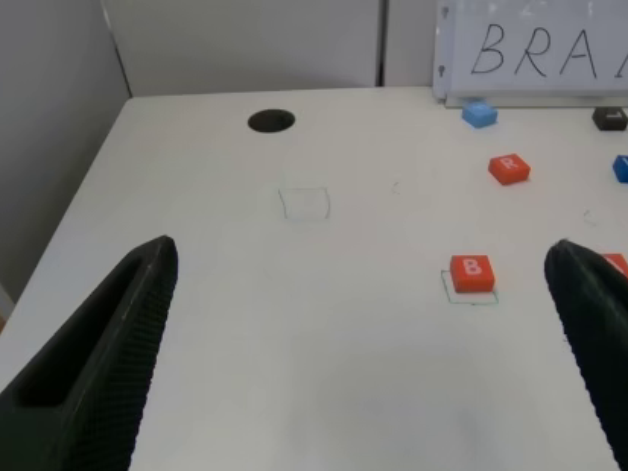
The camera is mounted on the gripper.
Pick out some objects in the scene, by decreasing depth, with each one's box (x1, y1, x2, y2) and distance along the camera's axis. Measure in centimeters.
blue letter block: [462, 100, 497, 128]; 57.7 cm
red letter block: [488, 153, 531, 185]; 49.4 cm
red letter block: [450, 255, 496, 293]; 39.6 cm

